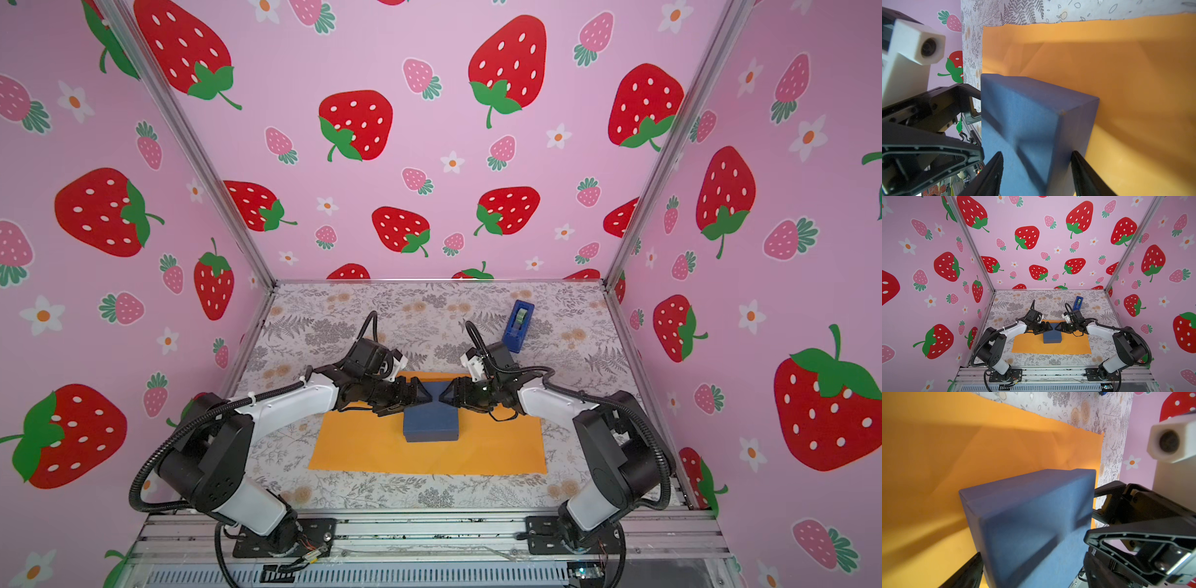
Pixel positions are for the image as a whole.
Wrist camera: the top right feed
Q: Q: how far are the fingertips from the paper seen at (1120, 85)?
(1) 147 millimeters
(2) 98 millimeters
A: 2
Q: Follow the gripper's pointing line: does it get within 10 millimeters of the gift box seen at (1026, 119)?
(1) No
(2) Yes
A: 1
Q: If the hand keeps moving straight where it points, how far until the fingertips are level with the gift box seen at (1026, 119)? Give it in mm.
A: 8 millimeters
